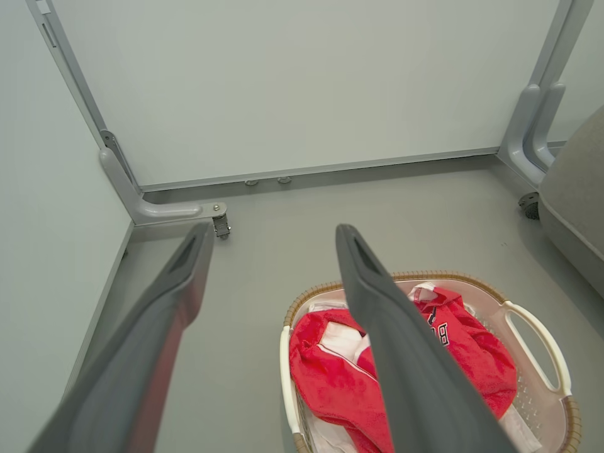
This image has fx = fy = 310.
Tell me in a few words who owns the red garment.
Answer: Can't tell from the photo.
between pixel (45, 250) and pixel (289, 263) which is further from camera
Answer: Pixel (289, 263) is more distant.
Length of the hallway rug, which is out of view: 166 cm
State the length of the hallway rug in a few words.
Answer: 166 cm
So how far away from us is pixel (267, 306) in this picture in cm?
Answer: 59.0 centimetres, roughly.
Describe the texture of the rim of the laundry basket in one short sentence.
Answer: Parts of the rim are wrapped in a tan, ridged, rope-like band.
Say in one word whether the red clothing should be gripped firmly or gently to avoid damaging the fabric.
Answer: Gently
